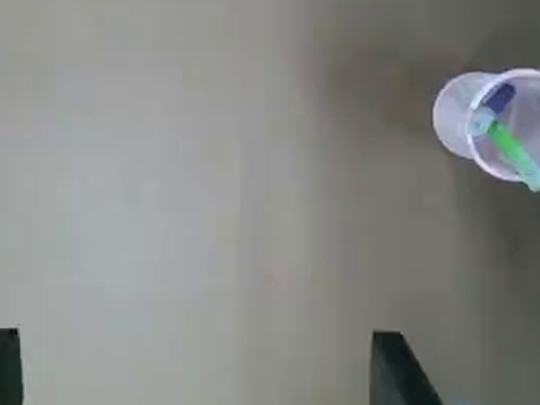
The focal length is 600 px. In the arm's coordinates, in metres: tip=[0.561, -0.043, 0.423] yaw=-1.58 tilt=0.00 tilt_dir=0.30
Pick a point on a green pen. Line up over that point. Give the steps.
Green pen: pixel (514, 154)
Going straight down, the gripper lands at: (230, 144)
Error right in the image ≈ 0.231 m
Error up in the image ≈ 0.003 m
Image right, in the arm's axes = (cos(yaw), sin(yaw)) = (cos(-1.58), sin(-1.58)) = (-0.009, -1.000)
Image up, in the arm's axes = (-sin(yaw), cos(yaw)) = (1.000, -0.009)
Move = error right × image right + error up × image up = 0.231 × (-0.009, -1.000) + 0.003 × (1.000, -0.009) = (0.001, -0.231) m
New position = tip + move = (0.561, -0.043) + (0.001, -0.231) = (0.562, -0.274) m
Length of the move = √(0.001² + (-0.231)²) = 0.231 m
Lined up to begin with (within 0.02 m)? 0.231 ≥ 0.02, so no
